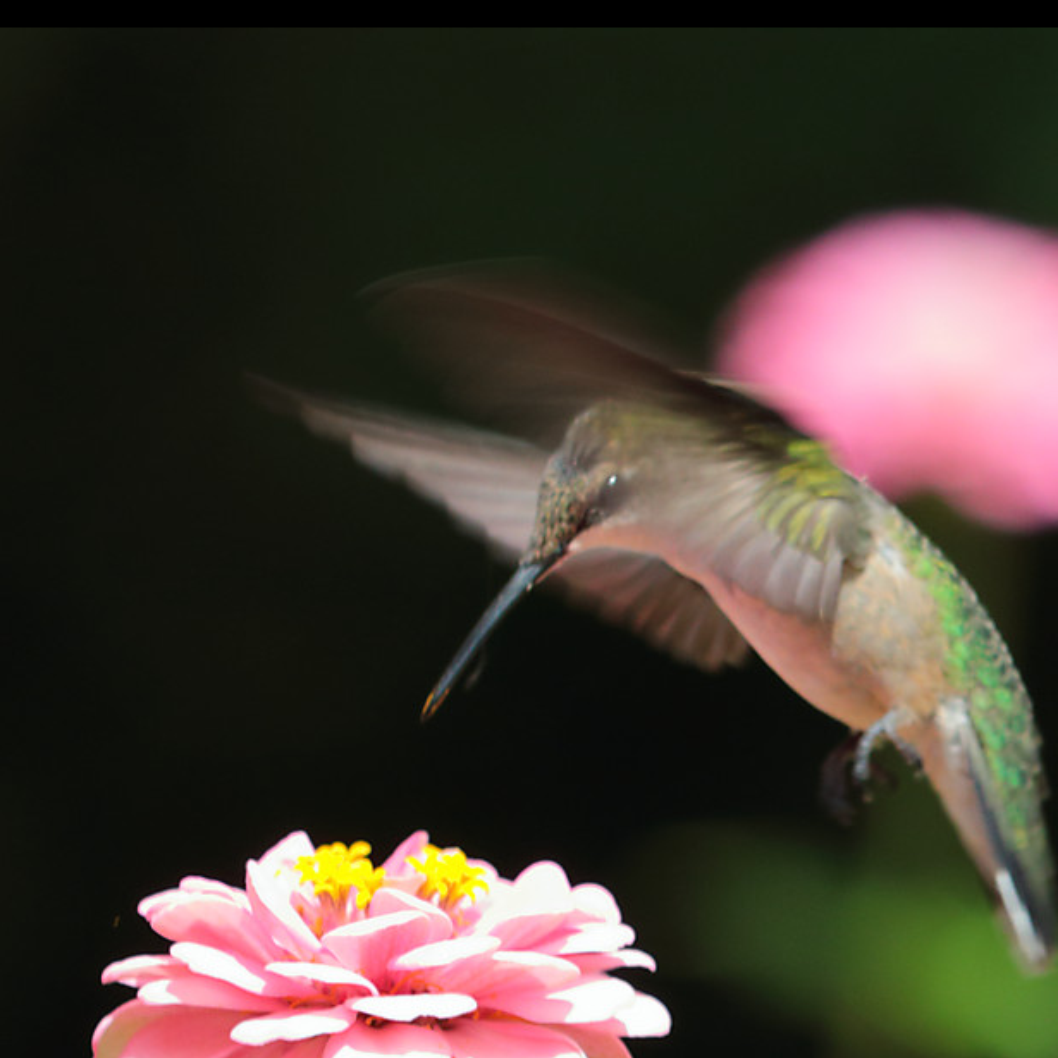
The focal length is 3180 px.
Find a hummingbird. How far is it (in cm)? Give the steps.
Pixel: (709, 551)
Opposite edges: (375, 296), (1043, 793)
Size in the image = sqrt((1043 - 375)^2 + (793 - 296)^2) = 833 px
Actual size ≈ 7.7 cm
Depth = focal length * actual size / size in the image = 3180 * 7.7 / 833 = 29.4 cm
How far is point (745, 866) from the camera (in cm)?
45.6
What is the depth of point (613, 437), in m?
0.282
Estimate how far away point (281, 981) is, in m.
0.238
